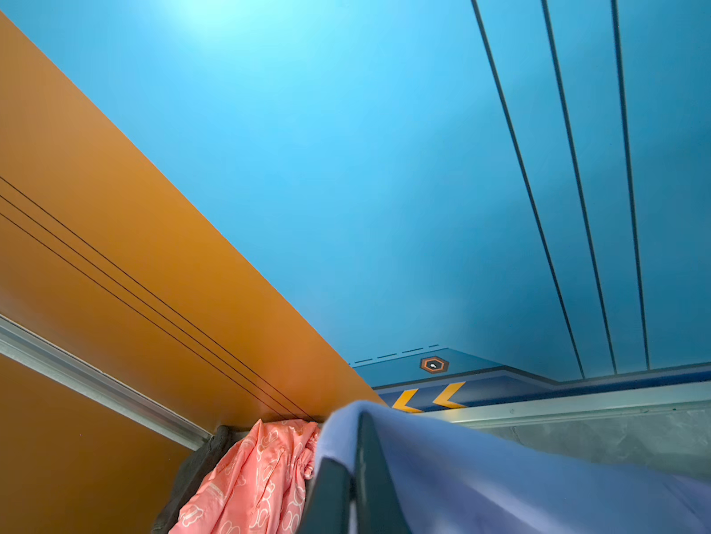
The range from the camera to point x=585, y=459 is 396mm.
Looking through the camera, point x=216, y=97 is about 265mm away.
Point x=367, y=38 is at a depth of 220mm.
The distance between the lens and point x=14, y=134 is 324mm.
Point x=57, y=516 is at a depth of 615mm.
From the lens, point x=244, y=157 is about 299mm away.
